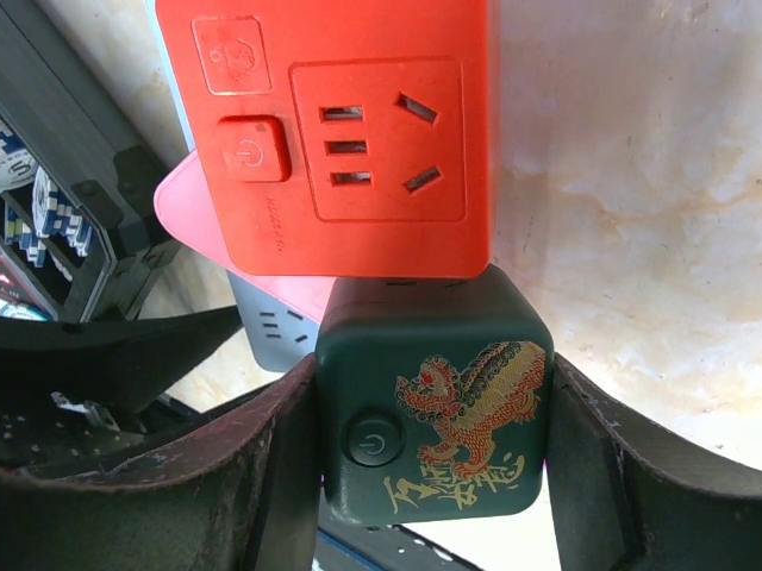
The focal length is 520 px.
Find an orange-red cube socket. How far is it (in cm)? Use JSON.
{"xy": [337, 88], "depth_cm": 9.6}
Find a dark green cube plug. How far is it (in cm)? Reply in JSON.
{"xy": [435, 345], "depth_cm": 11.3}
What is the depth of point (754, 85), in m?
0.14
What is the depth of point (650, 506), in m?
0.06
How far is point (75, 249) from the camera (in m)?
0.27
